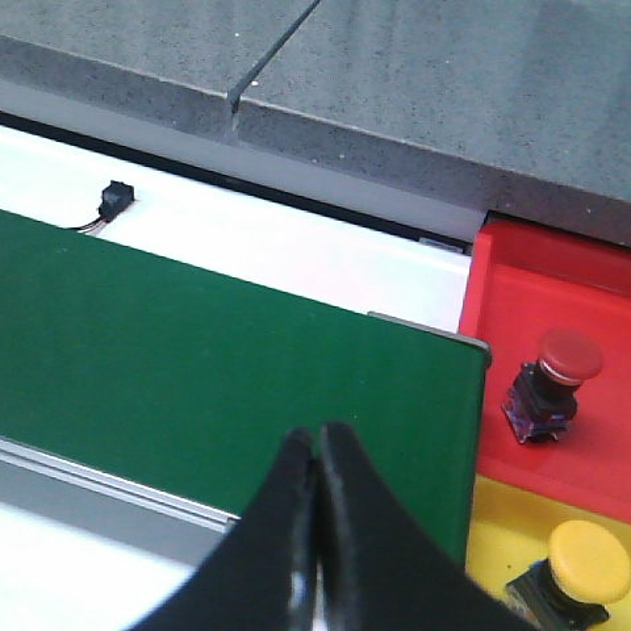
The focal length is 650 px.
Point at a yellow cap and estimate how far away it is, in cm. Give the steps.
Pixel: (589, 561)
Edge pixels: (550, 562), (630, 562)
Size in the image = 630 - 550 = 80 px
Real size ≈ 3.7 cm
Depth = focal length × real size / size in the image = 650 × 3.7 / 80 = 30.1 cm
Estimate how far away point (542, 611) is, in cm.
32.1
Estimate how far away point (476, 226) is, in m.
0.54
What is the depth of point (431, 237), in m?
0.57
